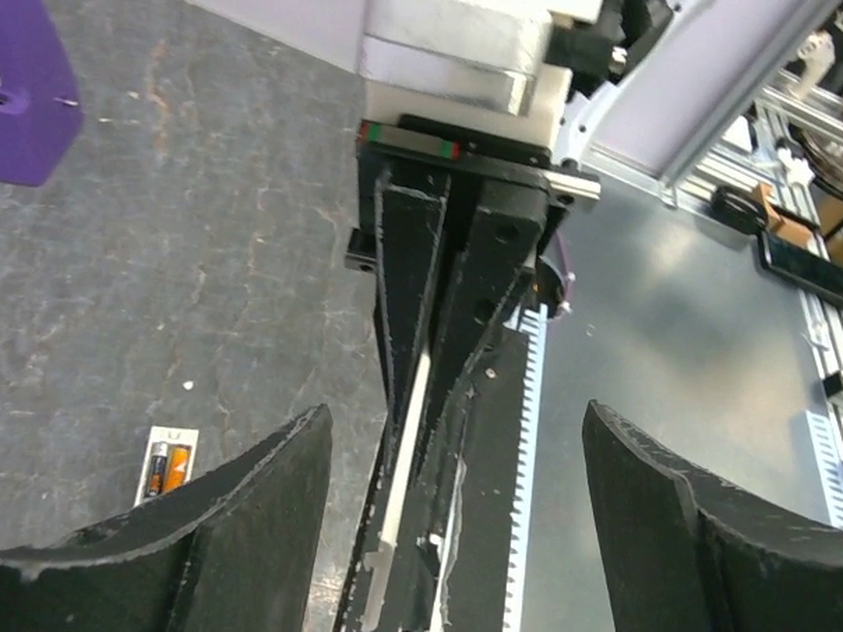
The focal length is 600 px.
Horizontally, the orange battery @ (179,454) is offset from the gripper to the left.
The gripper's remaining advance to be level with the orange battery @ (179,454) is 0.115 meters.
